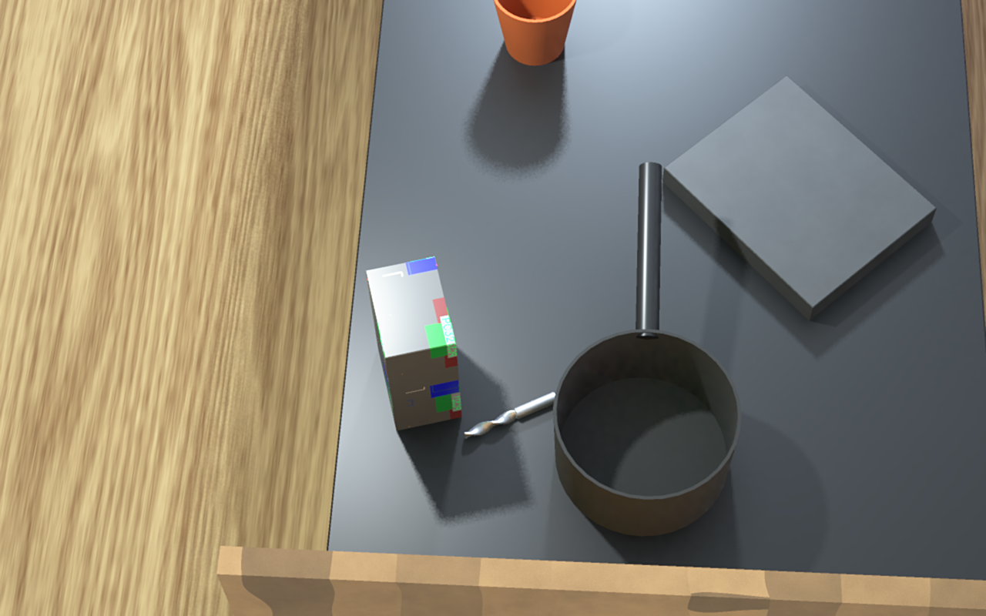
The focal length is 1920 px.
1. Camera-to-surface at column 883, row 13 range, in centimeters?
206
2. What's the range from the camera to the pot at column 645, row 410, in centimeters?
184
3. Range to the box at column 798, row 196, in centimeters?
192
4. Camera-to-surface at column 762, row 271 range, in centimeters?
190
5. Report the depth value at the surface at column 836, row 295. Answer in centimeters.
188
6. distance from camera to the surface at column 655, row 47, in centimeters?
204
